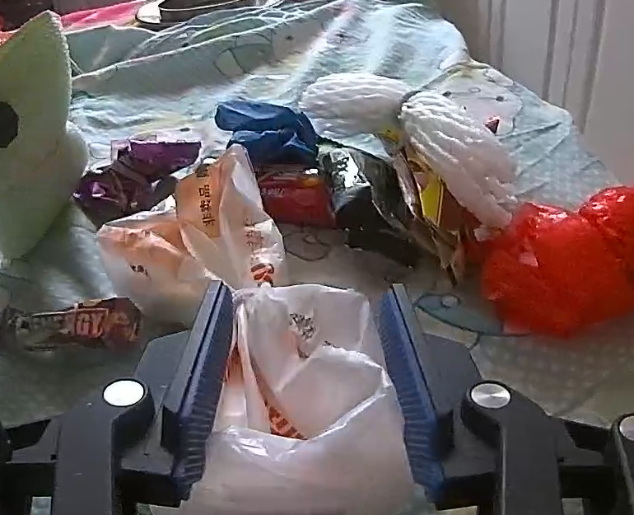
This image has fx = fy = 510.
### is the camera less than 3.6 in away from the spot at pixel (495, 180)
no

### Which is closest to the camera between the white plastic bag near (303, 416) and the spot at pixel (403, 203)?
the white plastic bag near (303, 416)

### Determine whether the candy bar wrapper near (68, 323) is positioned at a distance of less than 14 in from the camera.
yes

